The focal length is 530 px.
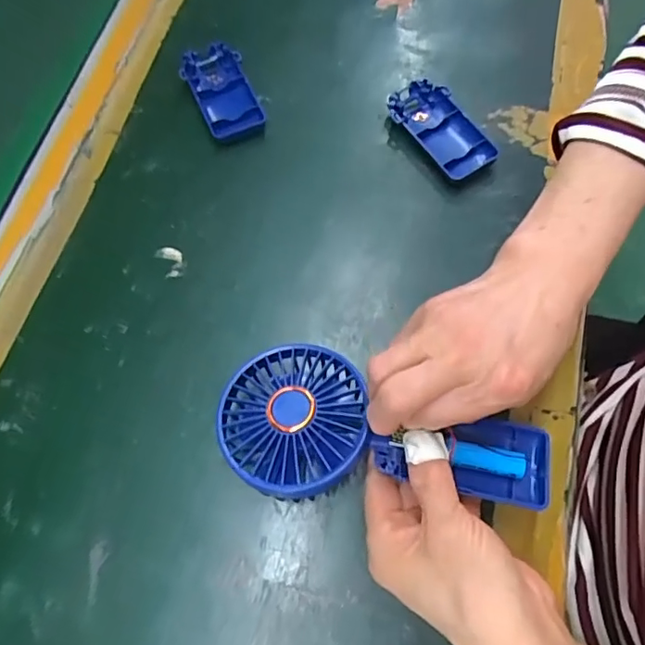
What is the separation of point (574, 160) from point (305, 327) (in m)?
0.192

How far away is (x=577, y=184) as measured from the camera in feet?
0.942

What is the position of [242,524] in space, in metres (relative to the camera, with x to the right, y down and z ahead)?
(-0.049, 0.122, 0.320)

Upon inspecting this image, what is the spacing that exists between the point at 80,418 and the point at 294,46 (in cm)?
35.4

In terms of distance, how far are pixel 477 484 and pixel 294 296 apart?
0.564ft

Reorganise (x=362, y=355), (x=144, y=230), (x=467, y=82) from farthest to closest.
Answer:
(x=467, y=82) → (x=144, y=230) → (x=362, y=355)

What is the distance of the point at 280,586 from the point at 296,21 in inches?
18.33

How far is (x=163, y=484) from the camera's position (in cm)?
32.9

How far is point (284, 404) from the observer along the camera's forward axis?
0.957 feet

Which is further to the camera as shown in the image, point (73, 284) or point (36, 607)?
point (73, 284)

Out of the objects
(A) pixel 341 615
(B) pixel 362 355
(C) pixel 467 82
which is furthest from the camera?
(C) pixel 467 82

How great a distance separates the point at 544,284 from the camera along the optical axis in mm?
266

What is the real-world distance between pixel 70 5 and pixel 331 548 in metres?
0.780

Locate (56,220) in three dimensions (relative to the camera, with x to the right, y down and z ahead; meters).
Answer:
(-0.203, -0.078, 0.395)

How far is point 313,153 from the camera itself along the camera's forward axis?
42.4 centimetres

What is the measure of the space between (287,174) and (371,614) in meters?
0.309

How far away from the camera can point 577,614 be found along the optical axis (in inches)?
13.49

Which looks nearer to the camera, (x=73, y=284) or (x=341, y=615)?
(x=341, y=615)

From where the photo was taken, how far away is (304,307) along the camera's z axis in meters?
0.372

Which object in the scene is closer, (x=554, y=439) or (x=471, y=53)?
(x=554, y=439)

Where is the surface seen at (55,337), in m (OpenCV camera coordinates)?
(-0.186, 0.011, 0.363)

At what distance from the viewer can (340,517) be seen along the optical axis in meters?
0.317

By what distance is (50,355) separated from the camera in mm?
358
